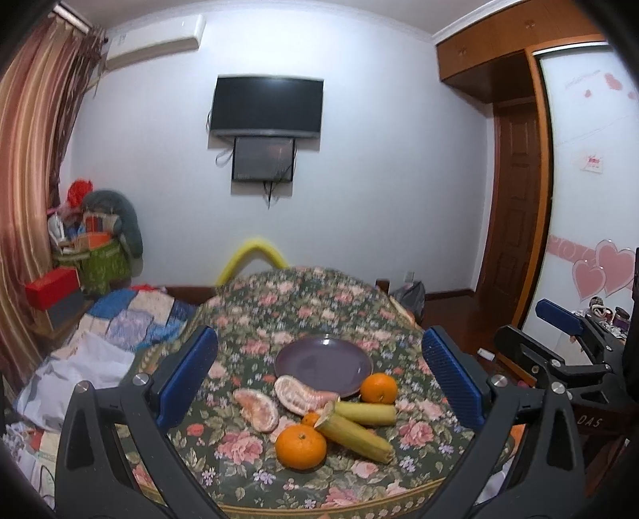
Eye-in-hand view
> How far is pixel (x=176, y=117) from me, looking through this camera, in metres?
1.282 m.
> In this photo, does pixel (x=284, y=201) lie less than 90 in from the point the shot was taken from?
Yes.
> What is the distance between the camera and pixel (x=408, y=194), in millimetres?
1813 mm.
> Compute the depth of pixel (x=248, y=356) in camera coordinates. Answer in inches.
18.7 in.
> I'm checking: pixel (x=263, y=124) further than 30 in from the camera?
Yes.
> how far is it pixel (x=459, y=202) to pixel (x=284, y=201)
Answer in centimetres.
154.9 cm.
